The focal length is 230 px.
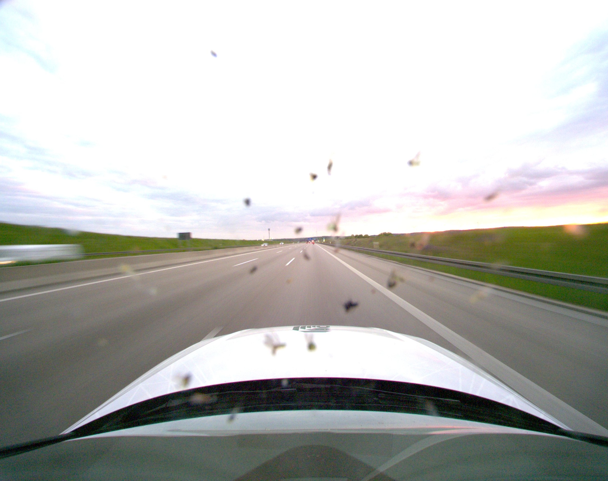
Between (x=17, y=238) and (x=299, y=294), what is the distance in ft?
132

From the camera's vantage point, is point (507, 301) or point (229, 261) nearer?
point (507, 301)

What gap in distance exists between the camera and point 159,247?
159 ft

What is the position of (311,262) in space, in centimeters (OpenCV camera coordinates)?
(26, 166, 1661)

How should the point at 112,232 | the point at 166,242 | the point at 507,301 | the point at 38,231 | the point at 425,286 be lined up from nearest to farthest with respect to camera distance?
1. the point at 507,301
2. the point at 425,286
3. the point at 38,231
4. the point at 112,232
5. the point at 166,242

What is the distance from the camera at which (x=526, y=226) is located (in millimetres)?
12197

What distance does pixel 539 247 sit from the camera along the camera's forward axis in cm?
886

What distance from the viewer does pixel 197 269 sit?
13.3 metres

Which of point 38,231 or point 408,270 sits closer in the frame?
point 408,270

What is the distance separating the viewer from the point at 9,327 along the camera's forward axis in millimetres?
4368

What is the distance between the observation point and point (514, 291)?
6.23 metres

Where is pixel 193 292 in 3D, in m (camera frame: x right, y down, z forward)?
(-3.58, 1.64, 7.07)

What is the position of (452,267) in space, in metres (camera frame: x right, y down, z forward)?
(6.57, 1.28, 10.38)

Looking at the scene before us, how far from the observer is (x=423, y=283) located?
7874 millimetres

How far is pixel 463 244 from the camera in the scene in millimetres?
13702

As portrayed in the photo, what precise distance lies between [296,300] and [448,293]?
14.2ft

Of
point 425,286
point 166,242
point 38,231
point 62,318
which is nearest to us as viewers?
point 62,318

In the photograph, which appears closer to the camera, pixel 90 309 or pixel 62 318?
pixel 62 318

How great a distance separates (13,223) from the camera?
96.9 feet

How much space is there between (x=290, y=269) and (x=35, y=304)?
881 centimetres

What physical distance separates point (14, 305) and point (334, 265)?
41.1 ft

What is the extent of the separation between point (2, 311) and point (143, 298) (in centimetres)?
278

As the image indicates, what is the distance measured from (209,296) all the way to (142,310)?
162 centimetres
